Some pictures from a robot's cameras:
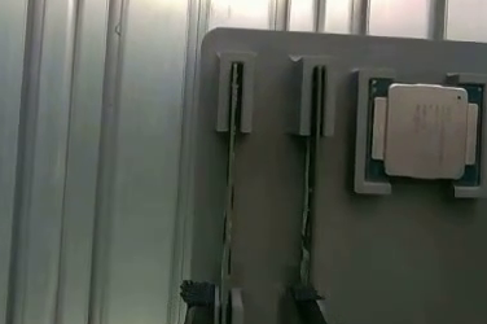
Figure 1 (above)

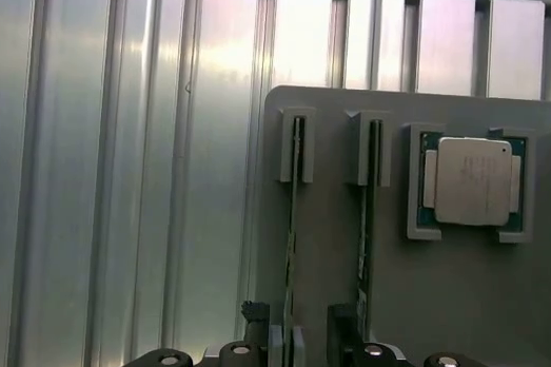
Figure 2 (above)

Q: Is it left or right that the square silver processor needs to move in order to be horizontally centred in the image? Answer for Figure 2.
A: left
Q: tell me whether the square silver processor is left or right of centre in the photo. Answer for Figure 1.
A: right
